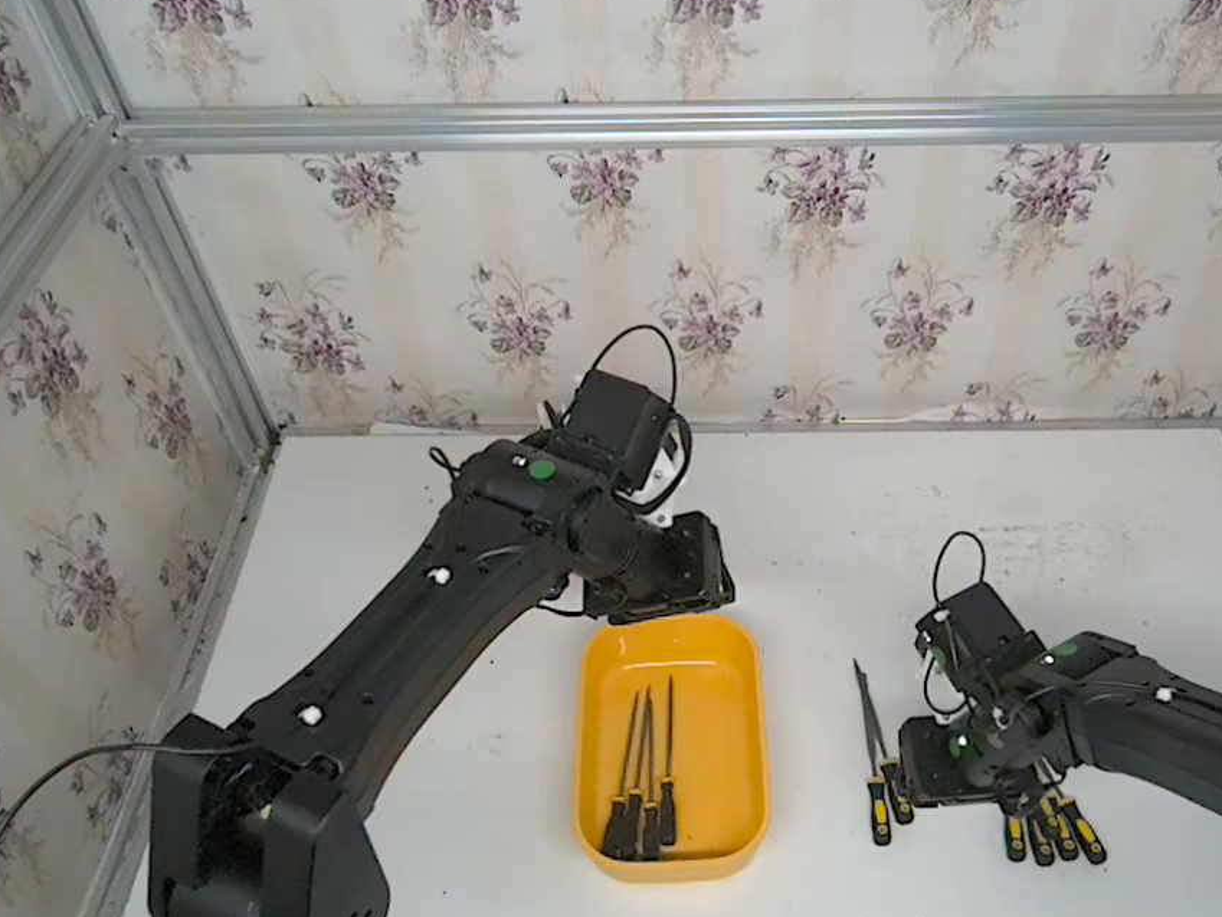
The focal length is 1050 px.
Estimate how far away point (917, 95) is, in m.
0.980
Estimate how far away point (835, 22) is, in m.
0.933
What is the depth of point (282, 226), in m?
1.068
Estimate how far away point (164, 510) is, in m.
1.090
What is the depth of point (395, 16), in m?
0.912
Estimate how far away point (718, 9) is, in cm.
92.1
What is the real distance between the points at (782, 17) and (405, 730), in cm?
71.0
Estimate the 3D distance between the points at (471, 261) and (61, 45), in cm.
38.6
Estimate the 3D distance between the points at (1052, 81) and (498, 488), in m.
0.694
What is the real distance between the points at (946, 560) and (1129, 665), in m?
0.160
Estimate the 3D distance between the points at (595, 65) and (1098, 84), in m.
0.463
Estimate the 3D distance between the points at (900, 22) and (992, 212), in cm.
22.4
